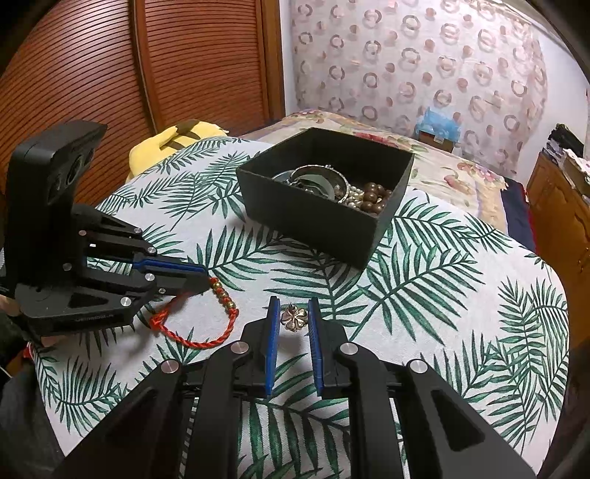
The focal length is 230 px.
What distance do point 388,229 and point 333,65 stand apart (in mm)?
2090

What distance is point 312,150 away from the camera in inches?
10.17

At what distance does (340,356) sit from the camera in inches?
2.94

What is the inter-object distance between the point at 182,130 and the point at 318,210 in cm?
68.7

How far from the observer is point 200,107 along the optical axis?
82.7 centimetres

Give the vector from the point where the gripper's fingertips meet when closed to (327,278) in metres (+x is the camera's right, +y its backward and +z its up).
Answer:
(0.025, -0.043, 0.014)

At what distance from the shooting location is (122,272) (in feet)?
0.613

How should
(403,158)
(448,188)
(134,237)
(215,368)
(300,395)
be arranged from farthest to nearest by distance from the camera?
(448,188) → (403,158) → (134,237) → (300,395) → (215,368)

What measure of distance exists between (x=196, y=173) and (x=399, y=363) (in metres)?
0.338

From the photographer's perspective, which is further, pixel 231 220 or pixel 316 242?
pixel 231 220

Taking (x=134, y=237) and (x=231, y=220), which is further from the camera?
(x=231, y=220)

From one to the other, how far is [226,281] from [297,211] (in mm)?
79

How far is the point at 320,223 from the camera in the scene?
0.543ft

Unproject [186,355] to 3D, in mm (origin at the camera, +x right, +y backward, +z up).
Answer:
(-75, -134, -75)

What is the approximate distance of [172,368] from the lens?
63 millimetres

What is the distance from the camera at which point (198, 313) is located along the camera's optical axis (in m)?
0.157

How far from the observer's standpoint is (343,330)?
0.305ft

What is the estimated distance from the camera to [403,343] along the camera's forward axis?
131 millimetres

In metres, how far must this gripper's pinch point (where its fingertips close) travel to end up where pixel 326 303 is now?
0.036

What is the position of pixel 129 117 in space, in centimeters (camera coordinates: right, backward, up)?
(-63.8, -59.6, 51.0)

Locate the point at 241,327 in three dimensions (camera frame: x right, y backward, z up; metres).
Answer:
(-0.037, -0.149, -0.055)

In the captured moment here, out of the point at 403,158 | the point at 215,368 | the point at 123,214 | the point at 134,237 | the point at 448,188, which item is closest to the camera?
the point at 215,368

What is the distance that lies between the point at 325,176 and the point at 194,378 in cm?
20.7

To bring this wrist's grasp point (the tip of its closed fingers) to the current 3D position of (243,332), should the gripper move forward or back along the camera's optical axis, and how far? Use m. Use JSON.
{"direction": "back", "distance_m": 0.037}

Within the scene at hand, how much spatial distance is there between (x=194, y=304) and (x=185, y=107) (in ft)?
3.198

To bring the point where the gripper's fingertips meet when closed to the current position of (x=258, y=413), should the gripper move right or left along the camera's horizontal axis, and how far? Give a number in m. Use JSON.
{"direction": "left", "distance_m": 0.022}
